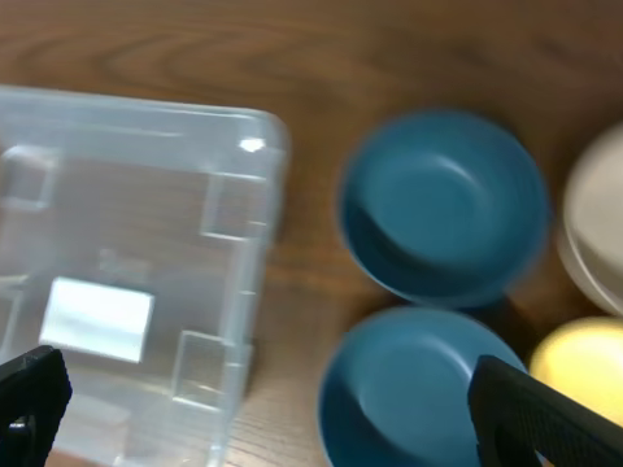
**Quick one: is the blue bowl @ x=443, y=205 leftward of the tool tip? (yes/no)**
No.

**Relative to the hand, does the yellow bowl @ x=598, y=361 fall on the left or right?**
Right.

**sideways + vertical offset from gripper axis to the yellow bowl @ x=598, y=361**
11.3 inches right, then 7.0 inches down.

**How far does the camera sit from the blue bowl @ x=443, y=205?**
16.0 inches.

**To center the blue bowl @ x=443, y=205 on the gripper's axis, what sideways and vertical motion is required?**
6.8 inches right, then 2.9 inches down.

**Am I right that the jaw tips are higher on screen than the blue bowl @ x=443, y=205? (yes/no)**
No.

